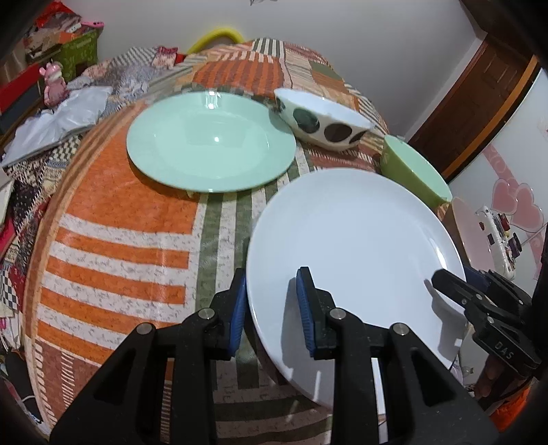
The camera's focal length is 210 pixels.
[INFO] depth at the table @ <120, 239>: 12 centimeters
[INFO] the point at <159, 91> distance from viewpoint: 31 centimeters
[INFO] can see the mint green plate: Yes
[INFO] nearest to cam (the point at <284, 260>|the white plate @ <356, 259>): The point at <284, 260>
